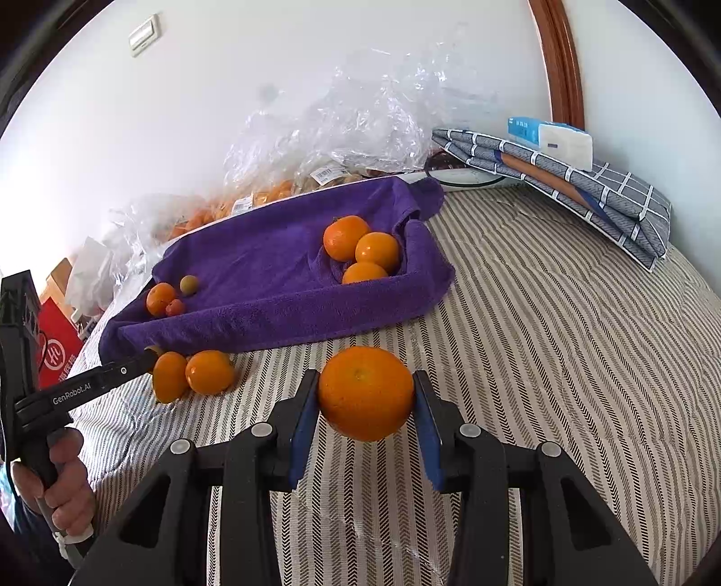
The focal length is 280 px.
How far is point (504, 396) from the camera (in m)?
0.129
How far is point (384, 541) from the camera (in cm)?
8.9
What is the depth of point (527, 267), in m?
0.198
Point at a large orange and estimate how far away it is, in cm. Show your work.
Position in the image: (364, 385)
Edge pixels: (318, 388), (412, 399)
Apparent size = sqrt((412 - 318)^2 + (399 - 388)^2) = 95 px
True size: about 3.7 cm
Depth = focal length * true size / apparent size = 280 * 3.7 / 95 = 10.9 cm
